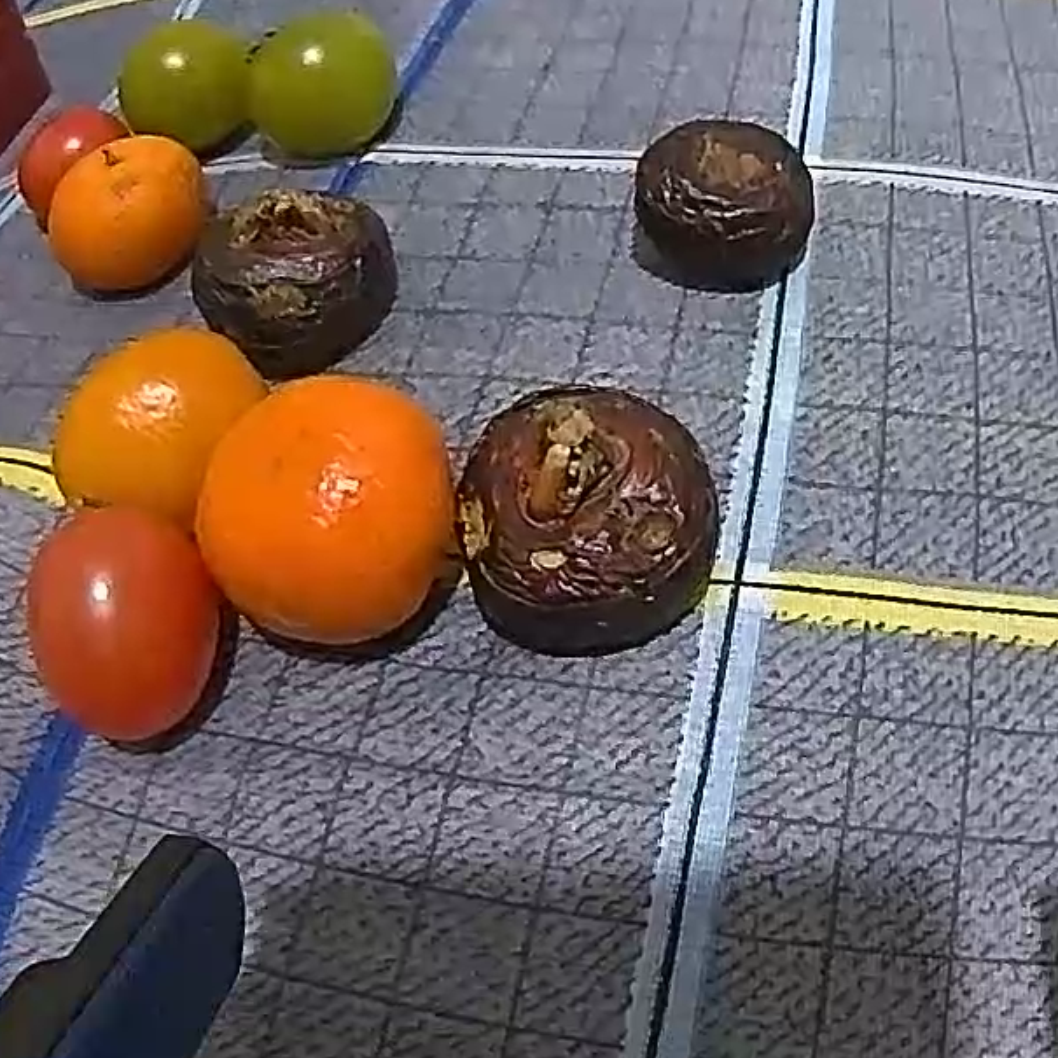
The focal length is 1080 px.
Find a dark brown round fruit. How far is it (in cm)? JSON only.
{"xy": [584, 506], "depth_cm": 14.8}
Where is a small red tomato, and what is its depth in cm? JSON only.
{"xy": [70, 135], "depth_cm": 21.8}
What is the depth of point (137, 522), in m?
0.145
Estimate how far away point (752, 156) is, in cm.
19.6
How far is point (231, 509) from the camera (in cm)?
14.3
